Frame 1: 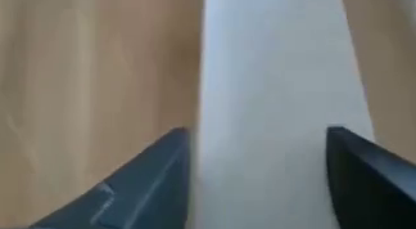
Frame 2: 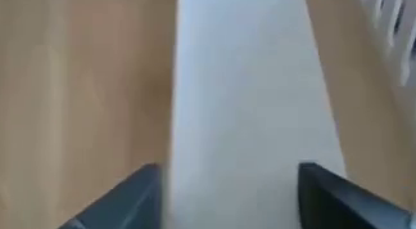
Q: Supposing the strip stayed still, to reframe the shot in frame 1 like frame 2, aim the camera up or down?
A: up
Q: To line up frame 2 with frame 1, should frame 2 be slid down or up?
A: up
